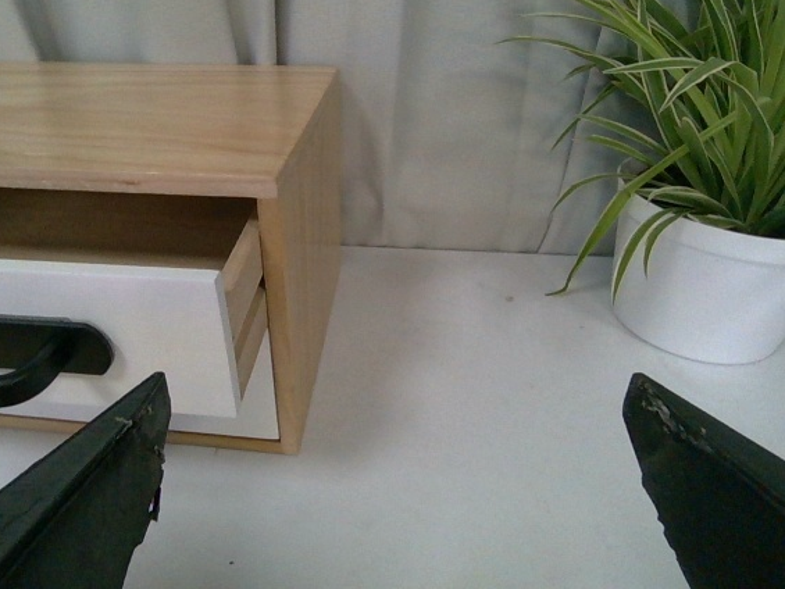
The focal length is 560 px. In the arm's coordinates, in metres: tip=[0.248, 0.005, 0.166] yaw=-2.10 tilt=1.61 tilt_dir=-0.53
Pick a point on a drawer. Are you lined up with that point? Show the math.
Drawer: at (106, 325)
Spot straight below the gripper: below the image
Error right in the image ≈ -0.111 m
Error up in the image ≈ 0.119 m
Image right, in the arm's axes = (cos(yaw), sin(yaw)) = (cos(-2.10), sin(-2.10)) = (-0.505, -0.863)
Image up, in the arm's axes = (-sin(yaw), cos(yaw)) = (0.863, -0.505)
Move = error right × image right + error up × image up = -0.111 × (-0.505, -0.863) + 0.119 × (0.863, -0.505) = (0.159, 0.036) m
Target = tip + move = (0.248, 0.005) + (0.159, 0.036) = (0.407, 0.041) m
Distance to move = √(0.159² + 0.036²) = 0.163 m
Lined up (within 0.02 m)? 0.163 ≥ 0.02, so no
